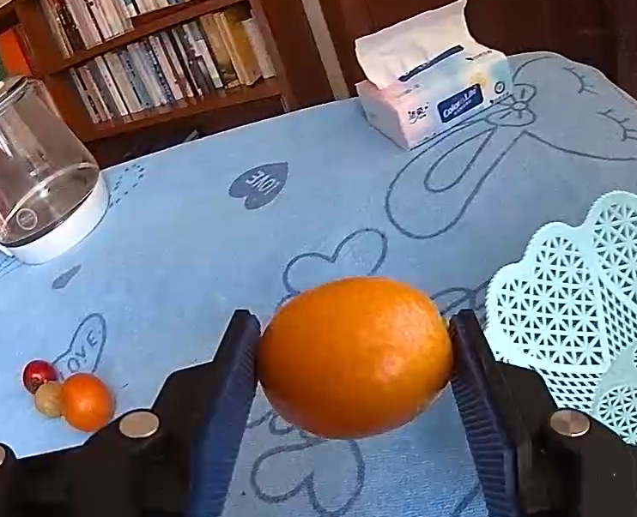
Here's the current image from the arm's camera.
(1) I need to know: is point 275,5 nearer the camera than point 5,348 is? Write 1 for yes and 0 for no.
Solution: 0
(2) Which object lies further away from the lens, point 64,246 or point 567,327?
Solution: point 64,246
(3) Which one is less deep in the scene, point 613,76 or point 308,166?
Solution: point 308,166
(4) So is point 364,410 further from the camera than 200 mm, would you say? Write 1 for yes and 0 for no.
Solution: 0
